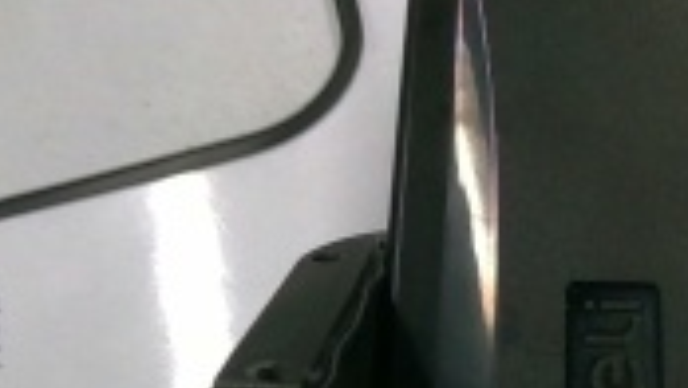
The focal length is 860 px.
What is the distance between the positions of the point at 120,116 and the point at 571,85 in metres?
0.091

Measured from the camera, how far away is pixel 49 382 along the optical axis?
0.135 m

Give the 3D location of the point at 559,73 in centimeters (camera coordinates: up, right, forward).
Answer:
(1.2, 2.2, 8.7)

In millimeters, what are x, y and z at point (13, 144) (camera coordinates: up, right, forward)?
(8, -54, 158)

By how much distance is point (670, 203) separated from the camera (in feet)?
0.260

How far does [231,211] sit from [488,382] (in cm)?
7.3

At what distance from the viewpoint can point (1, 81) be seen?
16.4 cm

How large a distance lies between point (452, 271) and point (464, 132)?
1.5 centimetres

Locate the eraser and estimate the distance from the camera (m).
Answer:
(606,251), 0.079 m

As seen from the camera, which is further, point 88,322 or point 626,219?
point 88,322

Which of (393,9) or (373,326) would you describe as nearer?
(373,326)

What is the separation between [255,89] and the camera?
0.497 ft

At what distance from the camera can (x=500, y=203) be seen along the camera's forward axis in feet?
0.272

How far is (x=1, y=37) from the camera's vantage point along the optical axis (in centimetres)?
16.8

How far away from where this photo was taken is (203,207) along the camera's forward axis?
14.2 centimetres

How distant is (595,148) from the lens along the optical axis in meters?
0.083
